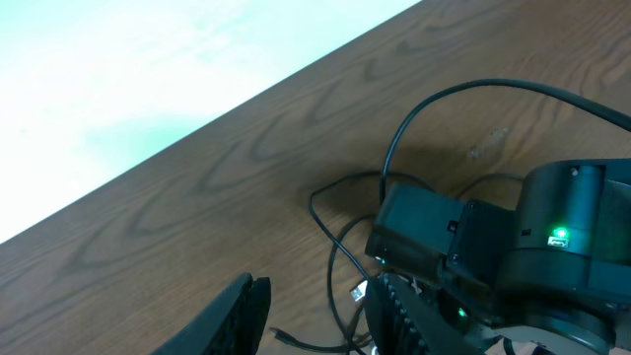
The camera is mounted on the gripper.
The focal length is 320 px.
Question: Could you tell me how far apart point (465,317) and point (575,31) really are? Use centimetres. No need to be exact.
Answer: 61 cm.

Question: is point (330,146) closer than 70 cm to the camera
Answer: Yes.

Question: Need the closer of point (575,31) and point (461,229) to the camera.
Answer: Point (461,229).

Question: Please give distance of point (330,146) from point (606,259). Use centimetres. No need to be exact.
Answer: 39 cm.

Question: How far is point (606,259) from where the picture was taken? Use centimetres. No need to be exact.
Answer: 12 cm.

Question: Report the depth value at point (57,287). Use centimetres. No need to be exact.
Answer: 43 cm.

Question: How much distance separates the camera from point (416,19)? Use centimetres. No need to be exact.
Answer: 61 cm.

